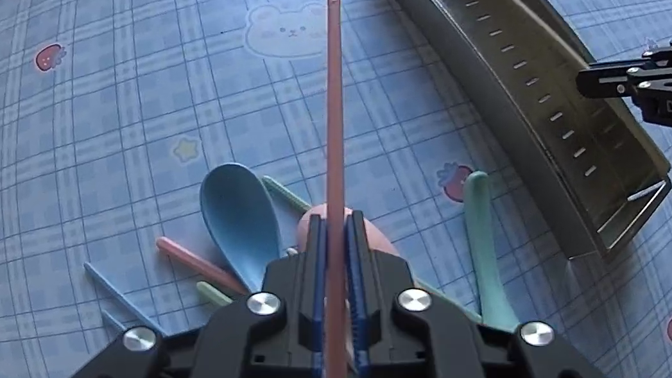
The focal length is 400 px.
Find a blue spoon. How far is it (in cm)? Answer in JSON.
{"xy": [237, 211], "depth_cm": 19.8}
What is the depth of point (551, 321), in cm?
19.7
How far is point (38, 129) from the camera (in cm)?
21.9
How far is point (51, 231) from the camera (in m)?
0.19
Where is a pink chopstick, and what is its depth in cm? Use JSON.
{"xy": [334, 356], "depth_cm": 9.7}
